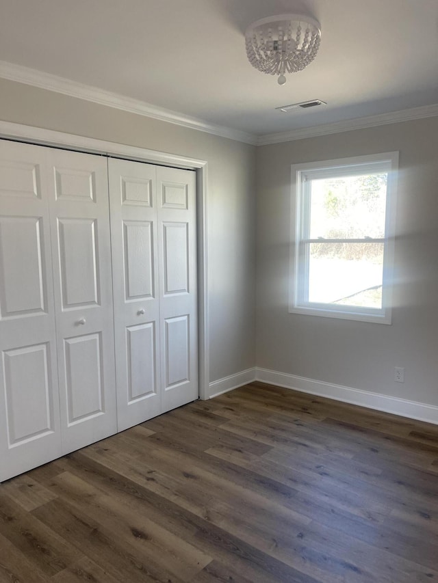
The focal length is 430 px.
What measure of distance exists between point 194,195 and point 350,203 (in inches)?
53.5

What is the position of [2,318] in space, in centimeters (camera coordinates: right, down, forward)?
(-127, 16, 254)

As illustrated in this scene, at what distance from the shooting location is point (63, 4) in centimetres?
180

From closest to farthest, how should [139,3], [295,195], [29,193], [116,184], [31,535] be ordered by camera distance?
[139,3] → [31,535] → [29,193] → [116,184] → [295,195]

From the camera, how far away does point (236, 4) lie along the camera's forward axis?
1.81m

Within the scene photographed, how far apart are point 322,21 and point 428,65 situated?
34.6 inches

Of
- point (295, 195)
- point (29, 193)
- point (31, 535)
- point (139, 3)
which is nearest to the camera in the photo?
point (139, 3)

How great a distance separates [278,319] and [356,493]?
1999 millimetres

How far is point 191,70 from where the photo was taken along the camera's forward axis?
8.27 ft

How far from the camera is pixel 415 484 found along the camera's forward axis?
2.58 meters

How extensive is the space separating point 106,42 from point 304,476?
8.79ft

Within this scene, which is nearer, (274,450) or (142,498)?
(142,498)

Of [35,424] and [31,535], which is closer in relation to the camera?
[31,535]

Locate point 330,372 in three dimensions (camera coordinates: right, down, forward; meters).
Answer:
(1.03, 0.74, 3.97)

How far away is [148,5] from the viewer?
1806mm

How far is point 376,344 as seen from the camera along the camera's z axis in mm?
3666

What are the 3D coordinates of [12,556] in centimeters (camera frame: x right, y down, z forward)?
(-97, 124, 203)

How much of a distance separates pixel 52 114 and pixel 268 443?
8.62 ft

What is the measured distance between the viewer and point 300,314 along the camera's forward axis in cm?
411

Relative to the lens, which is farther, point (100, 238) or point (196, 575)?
point (100, 238)

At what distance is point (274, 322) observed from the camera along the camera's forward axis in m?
4.32

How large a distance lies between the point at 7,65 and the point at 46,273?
1.19 metres

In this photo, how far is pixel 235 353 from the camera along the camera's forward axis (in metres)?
4.25
